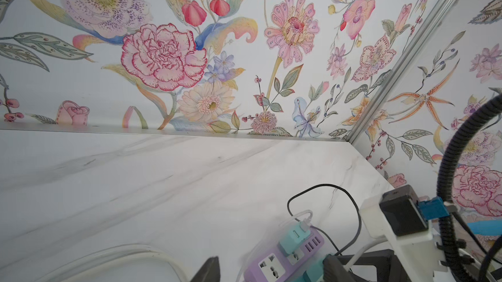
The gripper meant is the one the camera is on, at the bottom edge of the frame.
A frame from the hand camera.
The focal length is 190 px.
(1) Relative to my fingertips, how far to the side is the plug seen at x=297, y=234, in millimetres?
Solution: 38 mm to the right
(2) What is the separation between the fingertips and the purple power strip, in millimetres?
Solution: about 226 mm
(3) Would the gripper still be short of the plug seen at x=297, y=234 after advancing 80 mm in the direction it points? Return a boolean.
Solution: true
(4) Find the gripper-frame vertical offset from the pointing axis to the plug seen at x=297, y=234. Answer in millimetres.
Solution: 148 mm down
